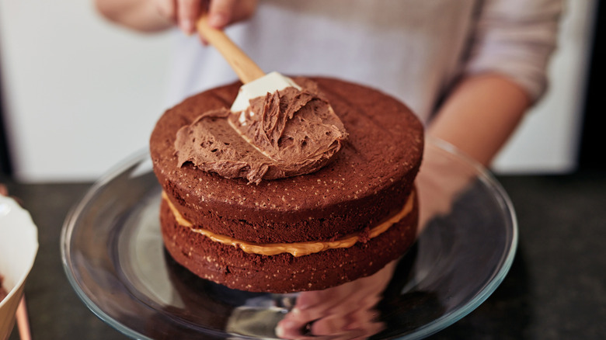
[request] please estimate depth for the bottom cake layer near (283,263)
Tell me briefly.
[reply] Maybe 658 millimeters.
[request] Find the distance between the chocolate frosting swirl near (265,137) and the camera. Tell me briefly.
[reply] Approximately 645 millimeters.
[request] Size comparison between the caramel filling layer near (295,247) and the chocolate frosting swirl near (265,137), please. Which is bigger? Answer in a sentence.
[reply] It's the caramel filling layer.
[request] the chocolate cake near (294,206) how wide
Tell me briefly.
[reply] Best guess: 191 millimeters.
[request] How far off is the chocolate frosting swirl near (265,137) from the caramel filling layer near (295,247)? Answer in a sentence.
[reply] It comes to 84 millimeters.
